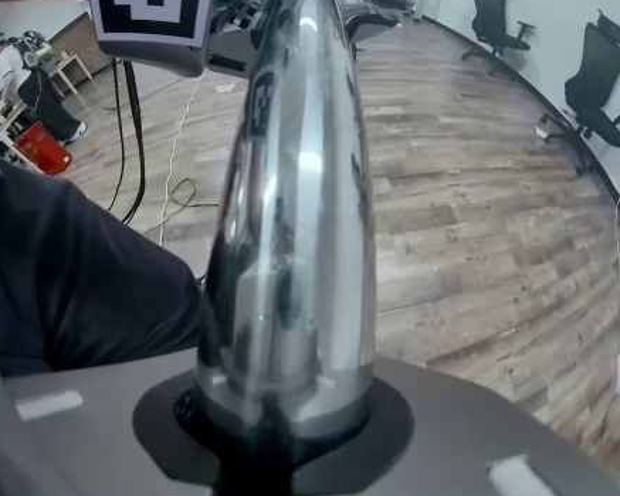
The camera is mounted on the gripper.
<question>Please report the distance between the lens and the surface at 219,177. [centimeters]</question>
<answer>98.8 centimetres</answer>
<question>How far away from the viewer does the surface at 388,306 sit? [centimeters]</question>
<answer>75.3 centimetres</answer>
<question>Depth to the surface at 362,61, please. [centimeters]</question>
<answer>149.7 centimetres</answer>
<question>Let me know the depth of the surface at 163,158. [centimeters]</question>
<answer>107.7 centimetres</answer>
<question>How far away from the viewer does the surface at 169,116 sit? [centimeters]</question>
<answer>126.8 centimetres</answer>
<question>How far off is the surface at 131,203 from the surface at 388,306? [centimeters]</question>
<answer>138.2 centimetres</answer>
